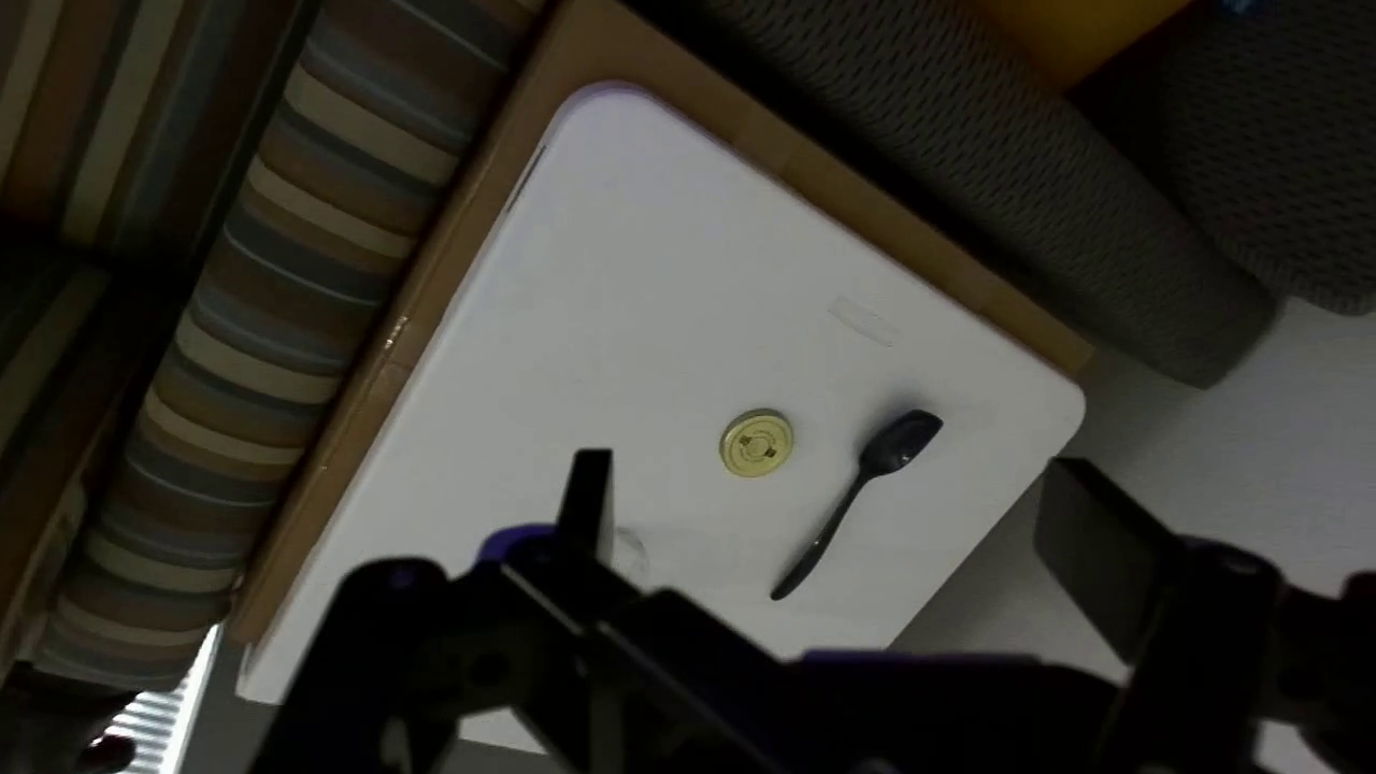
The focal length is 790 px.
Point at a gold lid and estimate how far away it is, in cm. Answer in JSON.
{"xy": [757, 439], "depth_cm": 69.8}
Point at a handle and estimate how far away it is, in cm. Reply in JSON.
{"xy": [800, 571], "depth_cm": 79.5}
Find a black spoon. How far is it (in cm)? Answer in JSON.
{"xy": [905, 436], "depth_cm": 73.3}
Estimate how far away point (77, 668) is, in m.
0.69
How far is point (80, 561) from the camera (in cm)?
65.6
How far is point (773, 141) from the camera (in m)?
0.61
